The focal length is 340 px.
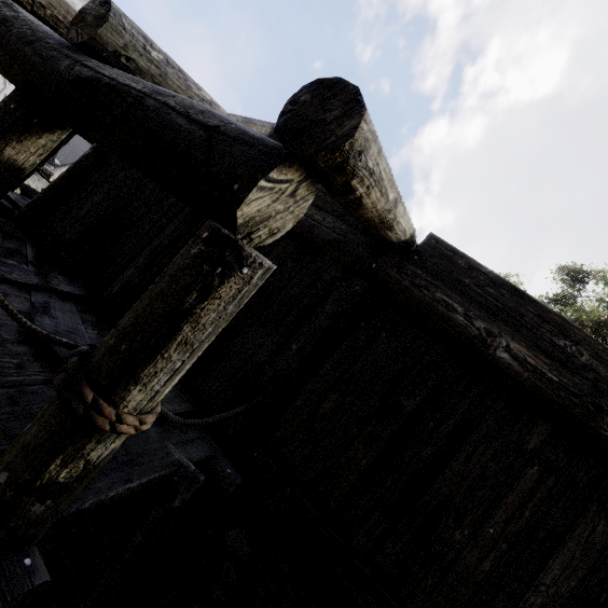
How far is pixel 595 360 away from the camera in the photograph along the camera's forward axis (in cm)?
308

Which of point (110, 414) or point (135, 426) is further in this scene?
point (135, 426)

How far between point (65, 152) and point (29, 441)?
43305 millimetres

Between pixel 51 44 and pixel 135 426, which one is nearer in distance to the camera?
pixel 135 426

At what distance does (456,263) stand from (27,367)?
389 cm

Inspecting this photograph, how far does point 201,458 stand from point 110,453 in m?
1.52

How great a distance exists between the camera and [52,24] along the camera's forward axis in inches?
152

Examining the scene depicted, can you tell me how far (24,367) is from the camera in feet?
8.55

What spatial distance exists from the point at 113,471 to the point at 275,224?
2.00m

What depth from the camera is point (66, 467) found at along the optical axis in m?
1.61

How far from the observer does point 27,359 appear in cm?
269

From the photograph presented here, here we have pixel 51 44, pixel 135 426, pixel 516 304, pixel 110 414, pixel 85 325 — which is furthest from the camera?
pixel 85 325

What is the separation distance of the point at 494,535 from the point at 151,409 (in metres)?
2.97

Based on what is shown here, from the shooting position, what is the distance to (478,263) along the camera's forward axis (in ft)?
11.5

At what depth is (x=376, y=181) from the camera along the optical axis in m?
2.05

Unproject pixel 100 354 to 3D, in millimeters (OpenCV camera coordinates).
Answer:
(-963, 234, 1629)

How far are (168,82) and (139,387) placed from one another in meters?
2.79

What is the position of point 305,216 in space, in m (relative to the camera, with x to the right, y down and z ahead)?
(0.02, -1.03, 4.00)

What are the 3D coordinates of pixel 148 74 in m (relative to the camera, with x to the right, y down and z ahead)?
(-1.32, -1.95, 2.88)

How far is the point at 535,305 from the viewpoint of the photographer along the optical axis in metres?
3.31

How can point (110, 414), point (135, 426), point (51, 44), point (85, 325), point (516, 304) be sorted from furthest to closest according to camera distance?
point (85, 325) > point (516, 304) > point (51, 44) > point (135, 426) > point (110, 414)

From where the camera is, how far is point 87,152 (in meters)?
5.37

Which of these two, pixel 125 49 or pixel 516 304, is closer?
pixel 125 49
